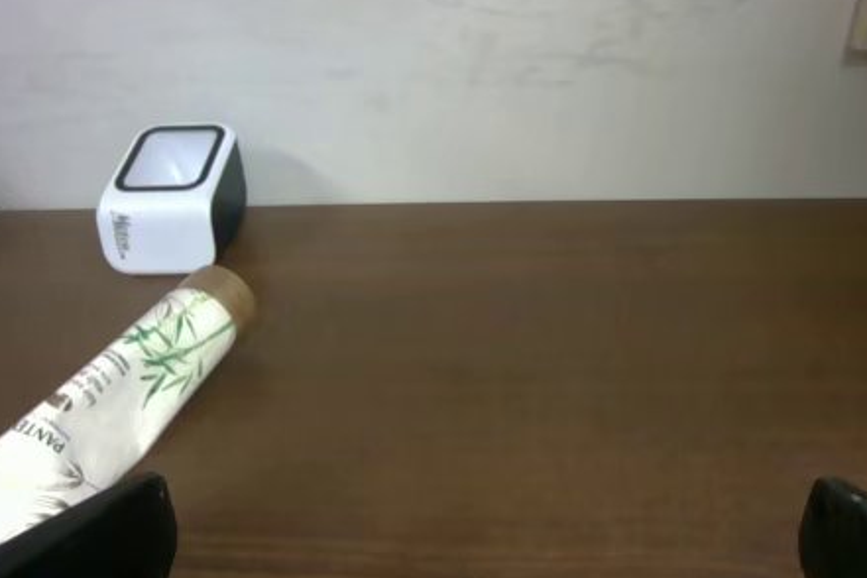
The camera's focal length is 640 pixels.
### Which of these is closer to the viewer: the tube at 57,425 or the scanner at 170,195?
the tube

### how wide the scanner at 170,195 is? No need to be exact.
approximately 0.11 m

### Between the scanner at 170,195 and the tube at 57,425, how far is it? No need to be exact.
approximately 0.25 m

